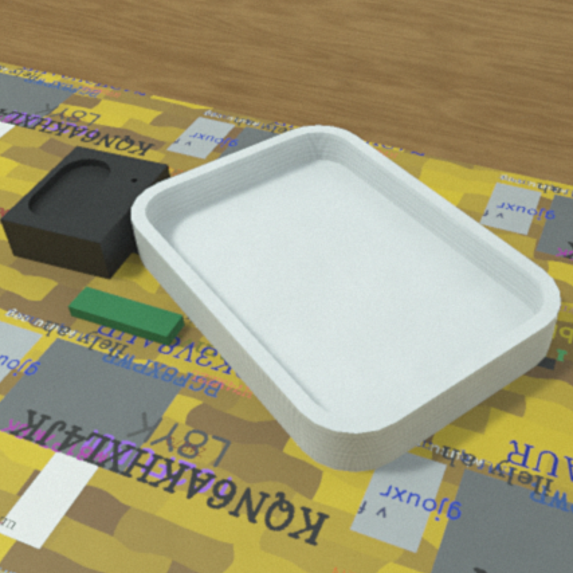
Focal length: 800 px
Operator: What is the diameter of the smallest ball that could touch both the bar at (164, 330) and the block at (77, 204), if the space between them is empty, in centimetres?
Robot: 2
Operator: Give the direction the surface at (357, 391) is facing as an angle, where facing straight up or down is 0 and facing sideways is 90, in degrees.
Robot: 0
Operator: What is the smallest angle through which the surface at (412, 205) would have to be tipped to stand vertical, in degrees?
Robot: 0
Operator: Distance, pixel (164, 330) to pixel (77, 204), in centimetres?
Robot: 13
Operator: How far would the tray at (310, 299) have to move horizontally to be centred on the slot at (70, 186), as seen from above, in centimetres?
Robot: 19
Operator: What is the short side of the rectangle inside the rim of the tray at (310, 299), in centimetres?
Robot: 16
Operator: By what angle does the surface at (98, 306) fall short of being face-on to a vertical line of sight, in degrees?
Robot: 1
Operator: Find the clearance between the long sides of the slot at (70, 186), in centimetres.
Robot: 4
